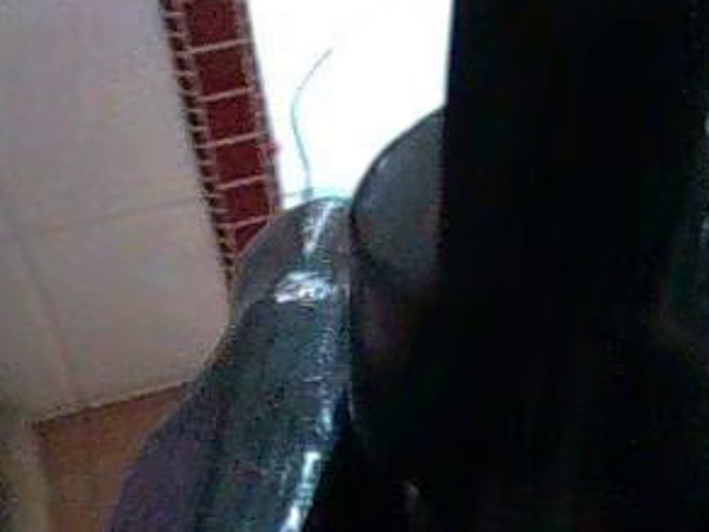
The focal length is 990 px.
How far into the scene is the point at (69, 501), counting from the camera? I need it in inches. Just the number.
40.3
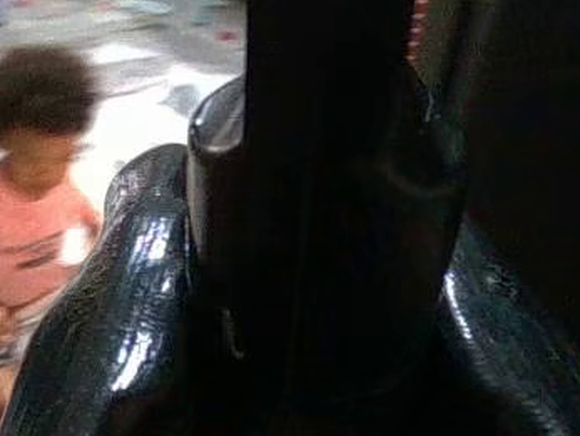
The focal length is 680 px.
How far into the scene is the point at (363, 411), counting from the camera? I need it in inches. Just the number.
2.6
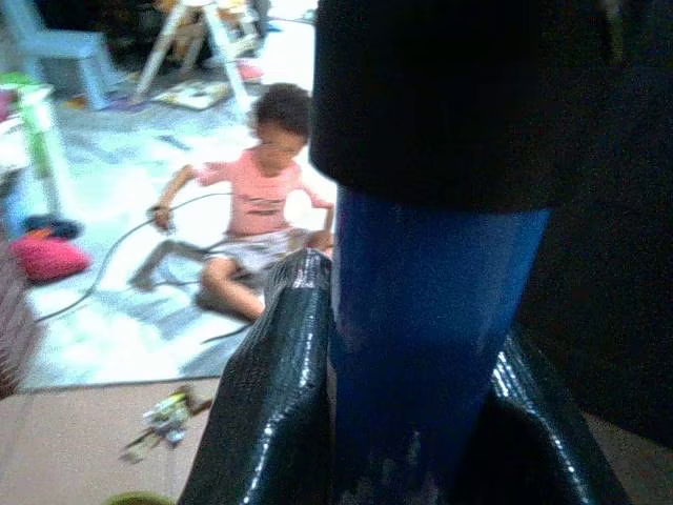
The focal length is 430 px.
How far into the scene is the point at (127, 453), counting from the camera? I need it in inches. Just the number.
32.7
